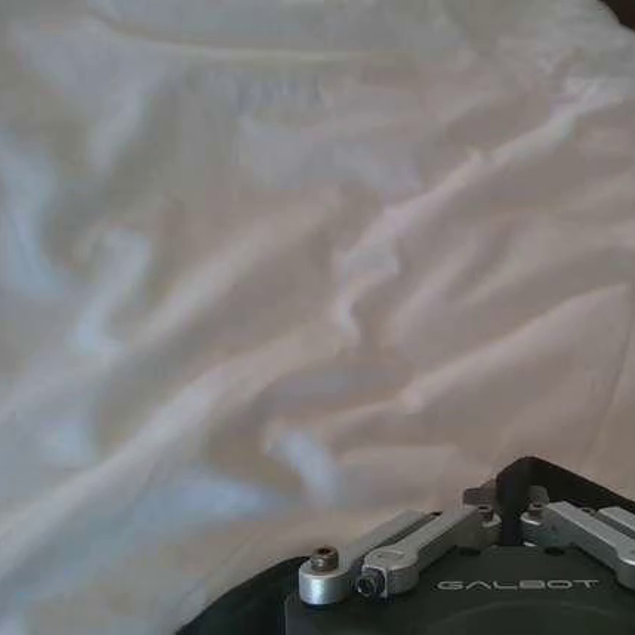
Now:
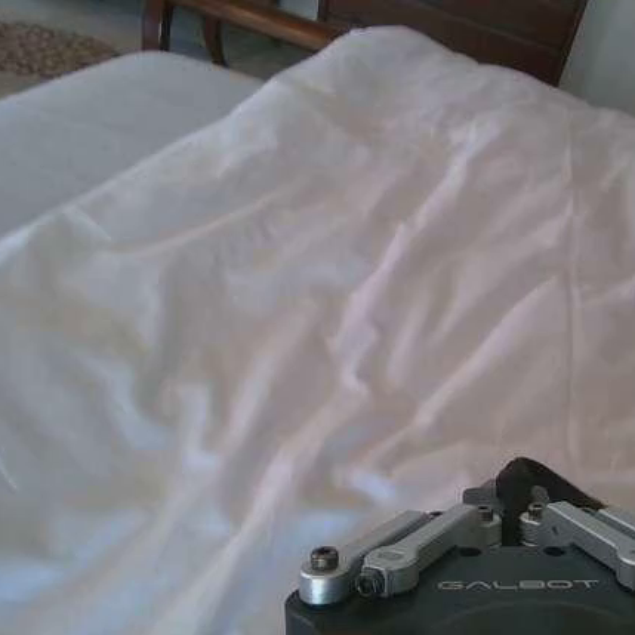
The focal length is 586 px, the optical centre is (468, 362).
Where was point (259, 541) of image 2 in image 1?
[120, 490]
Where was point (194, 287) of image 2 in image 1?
[195, 118]
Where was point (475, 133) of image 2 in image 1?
[594, 92]
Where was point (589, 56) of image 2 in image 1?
out of view
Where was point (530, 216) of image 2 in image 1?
[621, 206]
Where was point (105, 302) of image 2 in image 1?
[64, 84]
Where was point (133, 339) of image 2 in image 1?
[80, 147]
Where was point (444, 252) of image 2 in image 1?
[513, 205]
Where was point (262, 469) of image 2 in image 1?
[174, 388]
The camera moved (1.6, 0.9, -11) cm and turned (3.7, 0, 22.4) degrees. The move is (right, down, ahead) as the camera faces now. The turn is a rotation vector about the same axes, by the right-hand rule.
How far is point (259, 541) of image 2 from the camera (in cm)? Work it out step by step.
In image 1: (120, 490)
Lens distortion: small
With the camera's turn undone = (120, 490) rotated by (-3.7, 0, -22.4) degrees = (196, 656)
Parallax in y = 656 - 541 = 115 px
Pixels from centre = 656 - 362 = 294 px
Depth = (focal length × move down - pixels from centre × move ahead) / parallax = (586 × 0.9 - 294 × (-11)) / 115 = (527.4 - (-3234)) / 115 = 3761.4 / 115 = 32.7 cm
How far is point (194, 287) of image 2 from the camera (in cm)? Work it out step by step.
In image 1: (195, 118)
Lens distortion: small
With the camera's turn undone = (195, 118) rotated by (-3.7, 0, -22.4) degrees = (136, 279)
Parallax in x = 136 - 194 = -58 px
Pixels from centre = 136 - 468 = -332 px
Depth = (focal length × move right - pixels from centre × move ahead) / parallax = (586 × 1.6 - (-332) × (-11)) / (-58) = (937.6 - 3652) / (-58) = -2714.4 / (-58) = 46.8 cm
